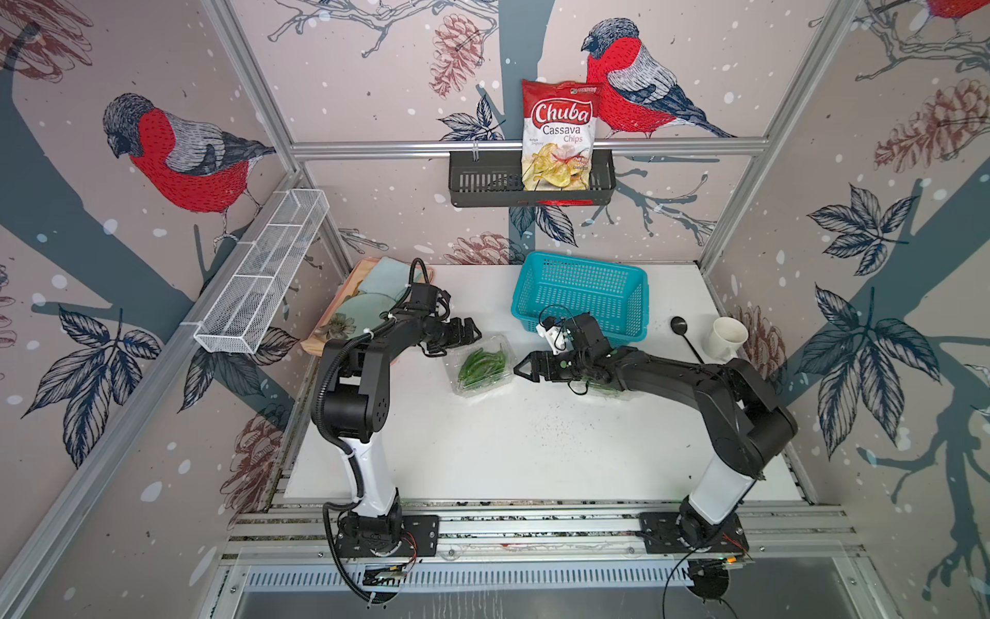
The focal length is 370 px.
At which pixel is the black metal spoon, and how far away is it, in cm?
(677, 324), 105.4 cm
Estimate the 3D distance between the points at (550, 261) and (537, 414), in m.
0.446
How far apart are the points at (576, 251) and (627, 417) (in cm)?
55.3
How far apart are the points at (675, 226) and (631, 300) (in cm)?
27.8
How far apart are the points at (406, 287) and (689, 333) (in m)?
0.791
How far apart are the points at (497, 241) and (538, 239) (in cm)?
13.0
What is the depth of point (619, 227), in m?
1.167
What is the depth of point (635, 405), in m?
0.919
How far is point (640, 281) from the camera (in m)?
1.067
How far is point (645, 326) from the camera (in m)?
0.954
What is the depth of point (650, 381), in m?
0.610
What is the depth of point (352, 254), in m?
1.225
